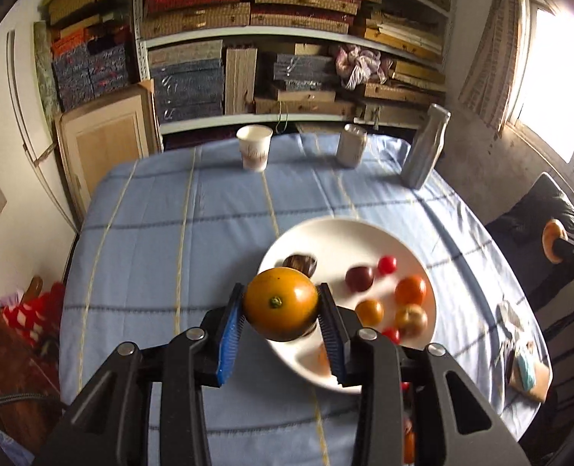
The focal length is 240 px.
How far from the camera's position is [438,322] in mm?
290

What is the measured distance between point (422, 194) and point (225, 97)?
1.115 meters

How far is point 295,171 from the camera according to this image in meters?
0.501

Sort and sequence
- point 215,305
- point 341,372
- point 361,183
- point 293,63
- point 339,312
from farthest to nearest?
point 293,63 → point 361,183 → point 215,305 → point 339,312 → point 341,372

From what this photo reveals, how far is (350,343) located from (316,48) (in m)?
1.480

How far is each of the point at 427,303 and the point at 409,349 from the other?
0.880ft

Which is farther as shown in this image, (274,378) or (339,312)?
(274,378)

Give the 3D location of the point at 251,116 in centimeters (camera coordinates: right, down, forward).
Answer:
(-19.8, -66.1, 120.1)

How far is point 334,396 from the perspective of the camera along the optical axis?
0.224 metres

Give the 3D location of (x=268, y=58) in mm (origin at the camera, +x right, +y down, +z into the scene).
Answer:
(-98, -979, 1046)

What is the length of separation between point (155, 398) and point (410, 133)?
1.880 metres

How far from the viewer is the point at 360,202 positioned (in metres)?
0.451

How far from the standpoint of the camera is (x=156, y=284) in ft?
0.973

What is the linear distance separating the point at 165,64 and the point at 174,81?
11.3cm

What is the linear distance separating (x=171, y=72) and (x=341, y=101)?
99.7 cm

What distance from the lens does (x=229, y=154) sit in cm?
52.6

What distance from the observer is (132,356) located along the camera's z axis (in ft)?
0.195

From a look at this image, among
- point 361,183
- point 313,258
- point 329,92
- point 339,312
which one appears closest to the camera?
point 339,312

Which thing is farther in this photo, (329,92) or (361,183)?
(329,92)

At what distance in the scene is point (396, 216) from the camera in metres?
0.435

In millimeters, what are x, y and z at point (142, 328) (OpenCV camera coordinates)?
(-192, 127, 250)

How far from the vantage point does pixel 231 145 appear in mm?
545

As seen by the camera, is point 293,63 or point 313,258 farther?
point 293,63
